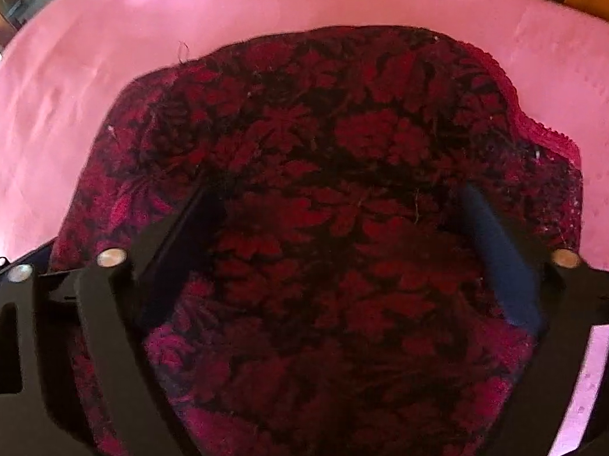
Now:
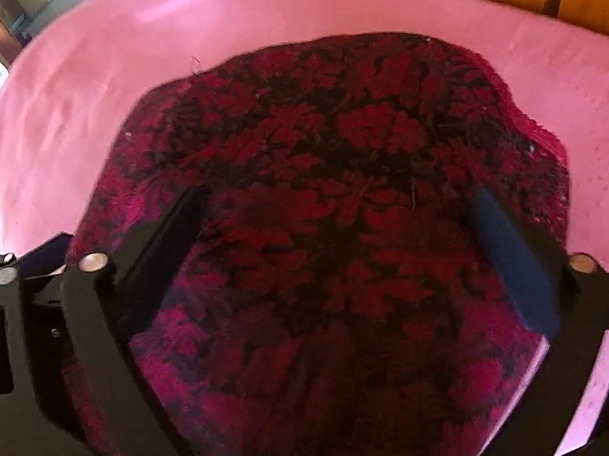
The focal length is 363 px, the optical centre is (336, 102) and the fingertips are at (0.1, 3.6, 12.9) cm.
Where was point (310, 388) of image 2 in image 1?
[300, 408]
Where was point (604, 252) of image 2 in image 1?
out of view
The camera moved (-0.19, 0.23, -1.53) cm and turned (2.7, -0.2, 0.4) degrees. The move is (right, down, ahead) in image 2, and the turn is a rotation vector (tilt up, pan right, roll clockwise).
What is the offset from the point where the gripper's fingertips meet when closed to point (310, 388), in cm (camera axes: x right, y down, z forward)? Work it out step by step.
Same point in image 1: (300, 408)
Lens distortion: too large to triangulate
Depth by eye ≈ 8.9 cm
Right of the camera ≈ -0.8 cm
Down from the camera ≈ 9.2 cm
From the fingertips = (right, down, depth) - fingertips = (-0.8, 9.2, 8.9) - (0.1, 3.6, 12.9) = (-0.9, 5.6, -4.0) cm
Between the fingers? no
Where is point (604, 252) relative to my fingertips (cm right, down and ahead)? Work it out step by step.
Same point in image 1: out of view, so can't triangulate
Depth by eye ≈ 16.2 cm
Right of the camera ≈ 16.3 cm
Down from the camera ≈ 9.2 cm
From the fingertips = (right, down, depth) - fingertips = (16.3, 9.2, 16.2) - (0.1, 3.6, 12.9) = (16.2, 5.6, 3.3) cm
Between the fingers? no
